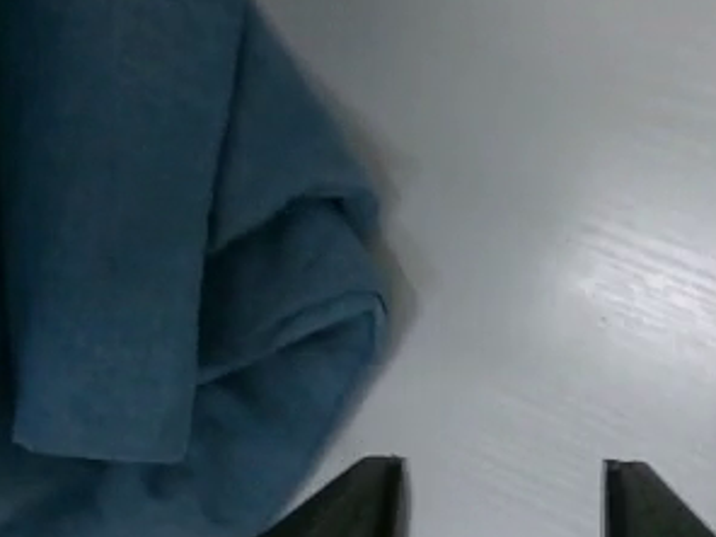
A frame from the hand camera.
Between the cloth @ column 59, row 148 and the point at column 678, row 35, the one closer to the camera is the point at column 678, row 35.
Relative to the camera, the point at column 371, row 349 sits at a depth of 336 mm.
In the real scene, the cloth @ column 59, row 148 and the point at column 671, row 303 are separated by 209 mm, point to point.
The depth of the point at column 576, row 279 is 306 mm.
